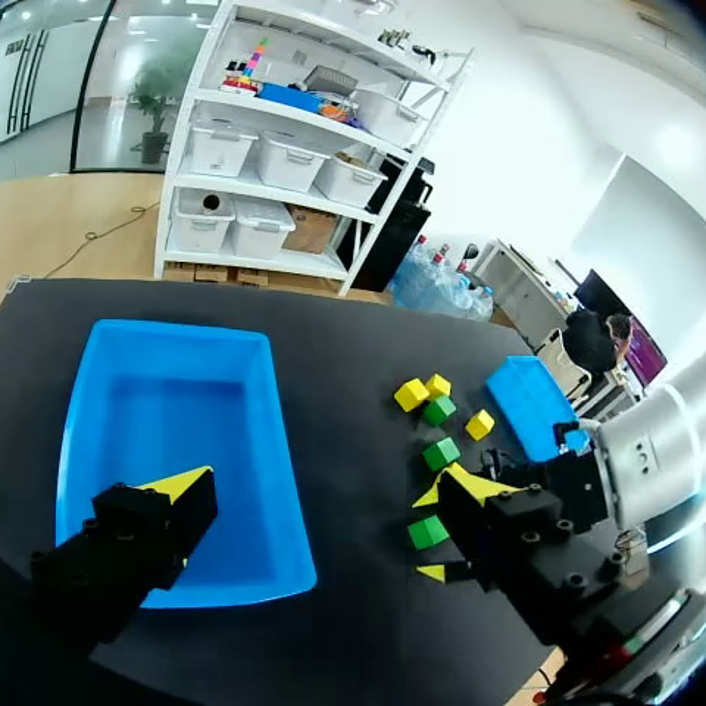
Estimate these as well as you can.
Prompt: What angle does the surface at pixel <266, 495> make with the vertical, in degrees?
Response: 7°

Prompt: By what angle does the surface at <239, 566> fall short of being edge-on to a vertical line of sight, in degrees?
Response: 89°

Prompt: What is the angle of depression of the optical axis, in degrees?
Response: 39°

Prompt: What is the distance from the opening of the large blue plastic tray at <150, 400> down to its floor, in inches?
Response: 2.7 in

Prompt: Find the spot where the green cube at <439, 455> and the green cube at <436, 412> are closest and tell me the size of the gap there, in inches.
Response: 1.7 in

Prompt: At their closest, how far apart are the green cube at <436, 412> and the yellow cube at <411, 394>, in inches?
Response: 0.4 in

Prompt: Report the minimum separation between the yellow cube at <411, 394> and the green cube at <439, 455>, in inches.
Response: 2.4 in

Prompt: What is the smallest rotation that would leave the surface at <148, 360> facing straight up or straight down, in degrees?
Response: 87°

